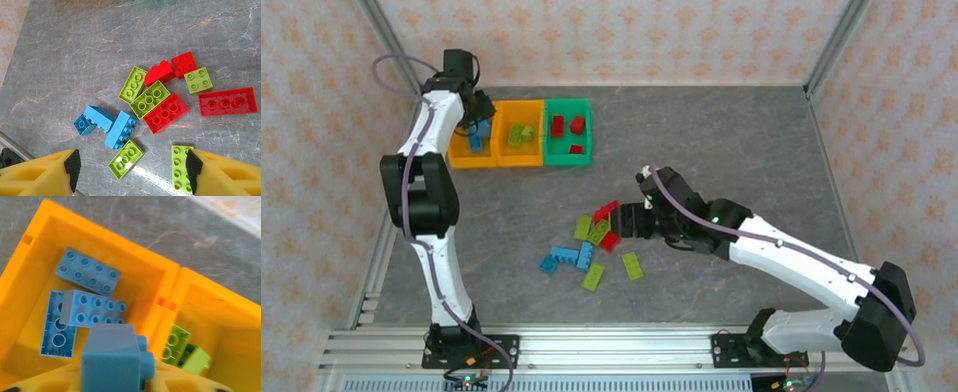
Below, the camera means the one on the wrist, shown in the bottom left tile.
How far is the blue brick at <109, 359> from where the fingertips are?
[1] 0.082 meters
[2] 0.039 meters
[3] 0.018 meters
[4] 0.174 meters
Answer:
2
